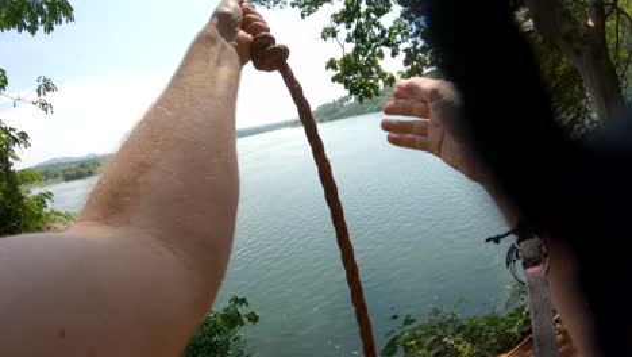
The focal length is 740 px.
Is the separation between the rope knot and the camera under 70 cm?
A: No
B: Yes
A
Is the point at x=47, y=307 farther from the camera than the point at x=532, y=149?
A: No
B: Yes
A
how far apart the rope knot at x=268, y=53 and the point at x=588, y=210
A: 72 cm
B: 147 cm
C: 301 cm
A
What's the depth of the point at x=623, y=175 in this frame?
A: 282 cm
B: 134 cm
B
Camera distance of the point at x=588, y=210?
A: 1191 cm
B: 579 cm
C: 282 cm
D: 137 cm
D
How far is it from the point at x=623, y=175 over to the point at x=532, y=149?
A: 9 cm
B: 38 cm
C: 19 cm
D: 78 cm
C
